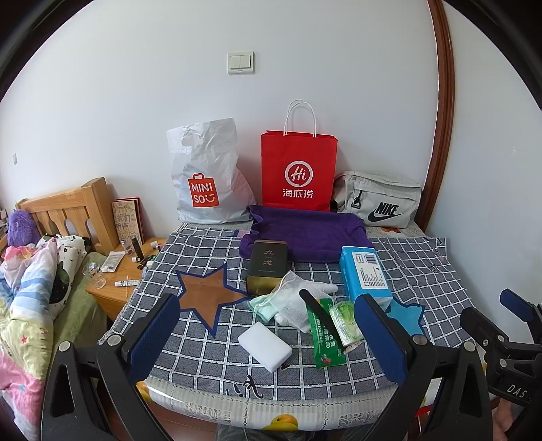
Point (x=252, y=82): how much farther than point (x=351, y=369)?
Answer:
266 millimeters
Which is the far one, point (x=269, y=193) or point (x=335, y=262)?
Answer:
point (x=269, y=193)
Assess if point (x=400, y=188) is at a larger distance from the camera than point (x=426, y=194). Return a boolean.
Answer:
false
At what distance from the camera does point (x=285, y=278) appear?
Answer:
393 millimeters
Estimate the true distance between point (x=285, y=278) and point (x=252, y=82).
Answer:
614 millimeters
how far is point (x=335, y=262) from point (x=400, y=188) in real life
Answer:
395 millimeters
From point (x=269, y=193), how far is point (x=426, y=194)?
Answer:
704 millimeters
